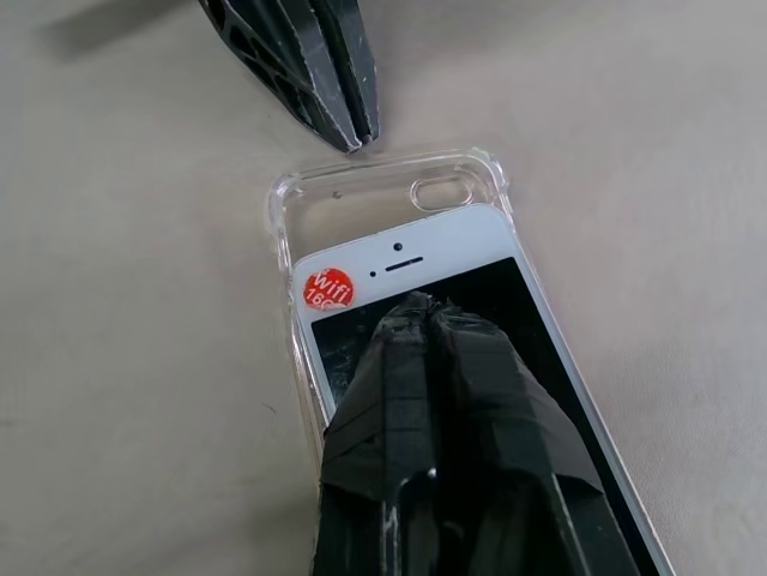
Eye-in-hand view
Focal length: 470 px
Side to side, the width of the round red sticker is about 1.1 cm.
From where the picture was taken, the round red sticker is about 10.8 cm away.
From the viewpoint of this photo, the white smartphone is 11.2 cm away.
